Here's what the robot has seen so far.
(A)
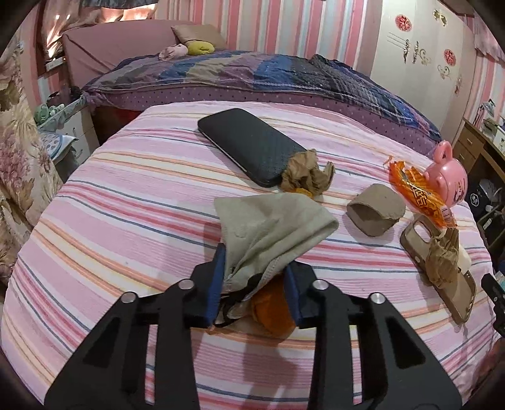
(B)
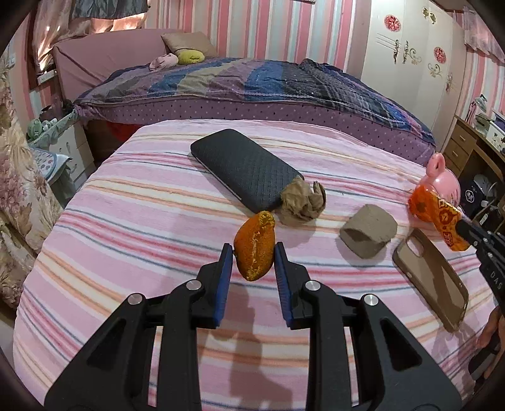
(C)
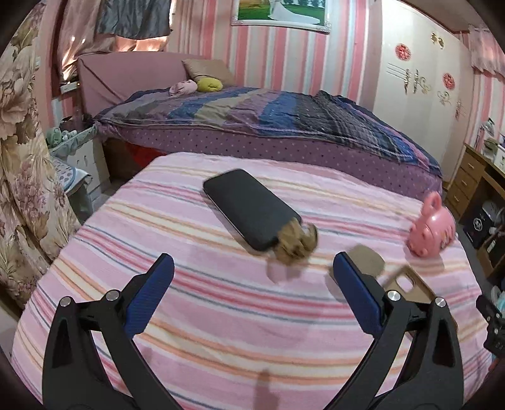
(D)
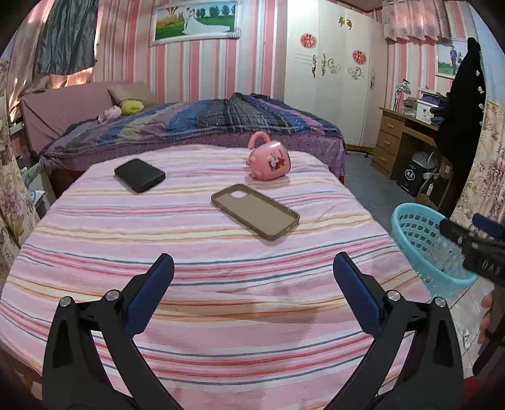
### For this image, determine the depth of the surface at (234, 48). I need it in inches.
84.1

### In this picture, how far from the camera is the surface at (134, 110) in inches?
60.2

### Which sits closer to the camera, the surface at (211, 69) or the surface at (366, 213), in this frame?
surface at (366, 213)

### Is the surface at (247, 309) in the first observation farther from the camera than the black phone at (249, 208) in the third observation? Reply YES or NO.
NO

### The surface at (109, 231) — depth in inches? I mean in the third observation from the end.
6.6

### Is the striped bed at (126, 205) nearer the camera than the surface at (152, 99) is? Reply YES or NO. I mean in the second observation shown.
YES

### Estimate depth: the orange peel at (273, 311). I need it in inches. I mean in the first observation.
3.9

